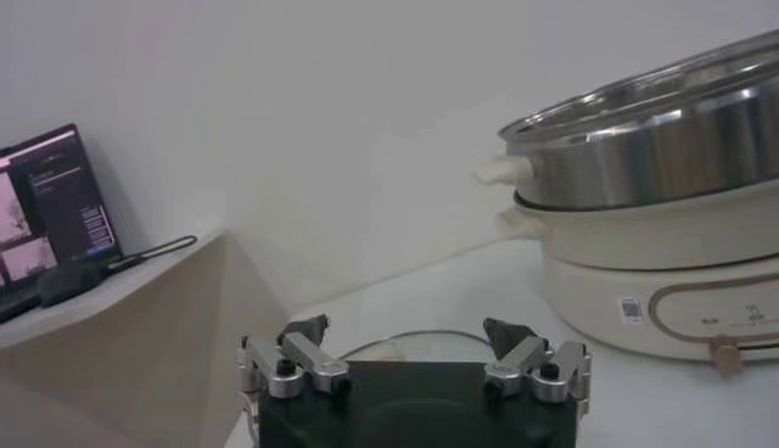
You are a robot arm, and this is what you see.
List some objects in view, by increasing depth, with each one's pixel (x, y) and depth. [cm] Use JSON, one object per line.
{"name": "white electric steamer pot", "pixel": [650, 200], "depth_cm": 29.3}
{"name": "black laptop", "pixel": [54, 212], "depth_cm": 73.1}

